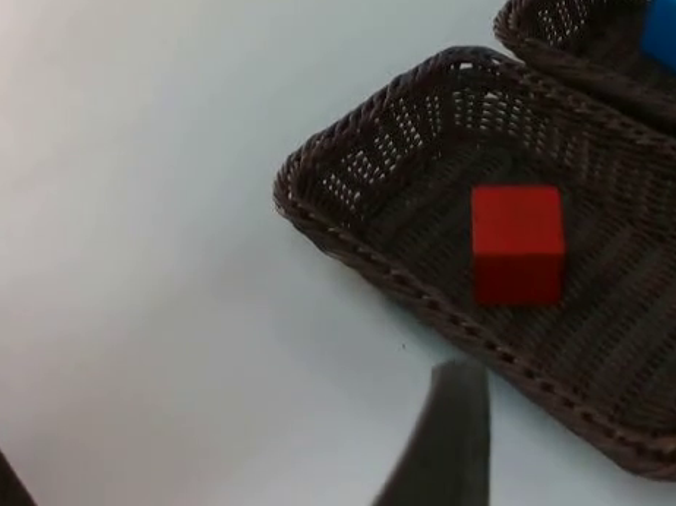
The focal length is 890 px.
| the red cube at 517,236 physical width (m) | 0.049 |
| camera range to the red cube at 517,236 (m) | 0.484 |
